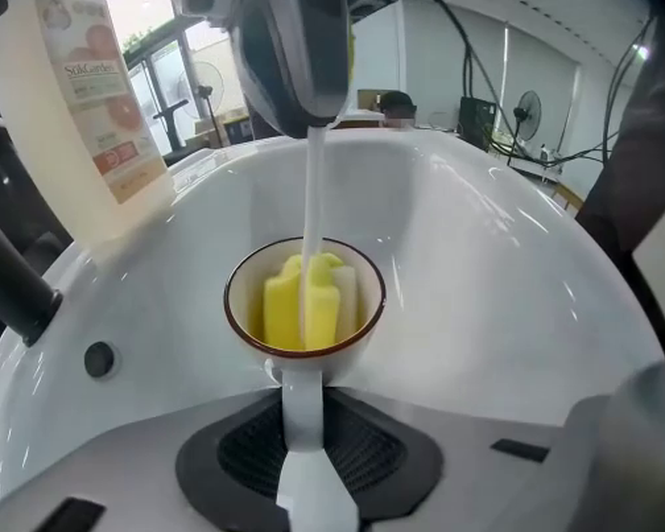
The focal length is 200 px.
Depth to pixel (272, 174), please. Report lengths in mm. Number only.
240
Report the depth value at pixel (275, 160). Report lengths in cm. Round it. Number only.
24
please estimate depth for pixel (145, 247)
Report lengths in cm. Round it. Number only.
10
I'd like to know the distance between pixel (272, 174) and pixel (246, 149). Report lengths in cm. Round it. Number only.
7
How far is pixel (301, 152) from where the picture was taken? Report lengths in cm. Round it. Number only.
24
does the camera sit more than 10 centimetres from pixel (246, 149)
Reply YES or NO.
YES
